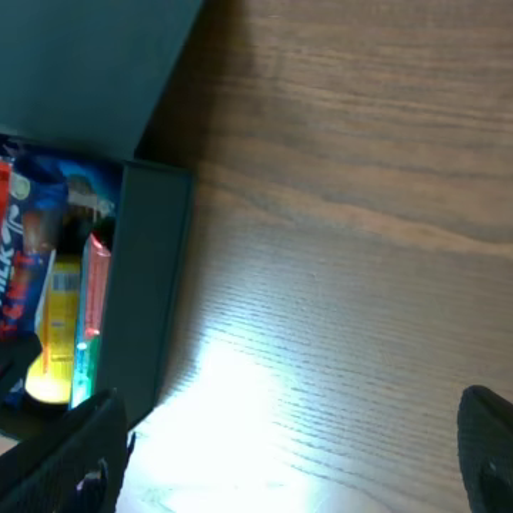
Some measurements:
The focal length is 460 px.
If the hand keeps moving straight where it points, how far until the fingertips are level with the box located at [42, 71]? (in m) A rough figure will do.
0.21 m.
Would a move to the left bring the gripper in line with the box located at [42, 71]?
Yes.
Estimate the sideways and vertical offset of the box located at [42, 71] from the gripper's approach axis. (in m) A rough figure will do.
Left 0.14 m, up 0.06 m.
